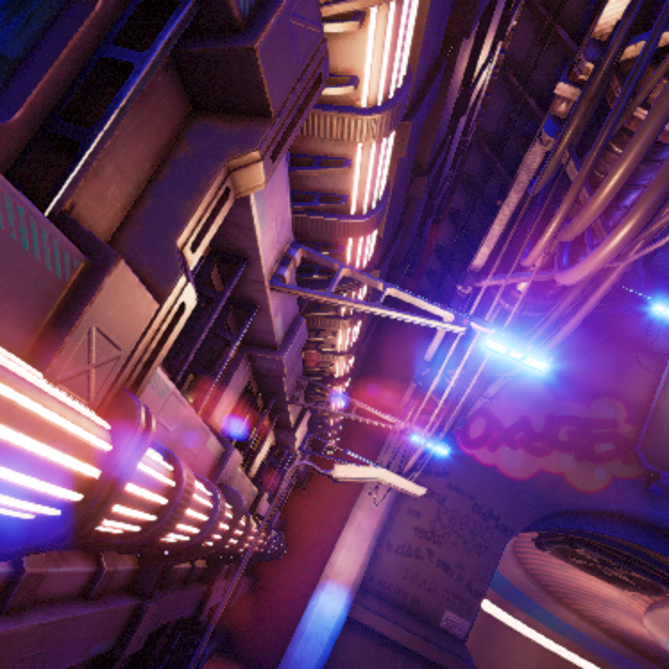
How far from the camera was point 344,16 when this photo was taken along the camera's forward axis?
5.27m

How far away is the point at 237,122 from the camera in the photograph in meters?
4.03

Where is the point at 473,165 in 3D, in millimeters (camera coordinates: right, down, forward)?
(3448, -4135, 15580)

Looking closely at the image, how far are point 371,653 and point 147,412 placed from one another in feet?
59.9

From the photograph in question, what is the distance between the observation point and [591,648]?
52.6 meters

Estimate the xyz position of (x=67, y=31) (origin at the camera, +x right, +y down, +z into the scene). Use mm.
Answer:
(-1476, -1625, 3290)

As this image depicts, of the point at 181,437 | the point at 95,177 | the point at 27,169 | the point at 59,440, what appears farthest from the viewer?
the point at 181,437

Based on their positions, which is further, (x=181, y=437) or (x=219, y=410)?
(x=219, y=410)

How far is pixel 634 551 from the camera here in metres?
24.8

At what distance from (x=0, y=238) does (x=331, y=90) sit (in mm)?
4015

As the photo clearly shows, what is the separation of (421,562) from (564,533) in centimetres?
865

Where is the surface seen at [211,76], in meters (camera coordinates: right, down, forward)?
(-0.79, -1.58, 3.80)

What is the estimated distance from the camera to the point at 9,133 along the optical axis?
119 inches

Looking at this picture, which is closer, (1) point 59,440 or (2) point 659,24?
(1) point 59,440

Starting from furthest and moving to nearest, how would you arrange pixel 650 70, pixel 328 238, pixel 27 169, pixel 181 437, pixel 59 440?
pixel 328 238 > pixel 650 70 > pixel 181 437 > pixel 27 169 > pixel 59 440

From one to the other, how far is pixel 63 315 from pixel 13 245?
1.40 ft

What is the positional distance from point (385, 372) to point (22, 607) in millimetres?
21001

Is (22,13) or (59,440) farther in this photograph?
(22,13)

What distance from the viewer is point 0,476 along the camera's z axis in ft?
7.91

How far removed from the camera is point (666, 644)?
116ft

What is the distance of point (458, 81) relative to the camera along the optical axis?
1446cm

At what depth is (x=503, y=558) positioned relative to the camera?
37.9 m

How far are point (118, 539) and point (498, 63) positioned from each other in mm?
21635
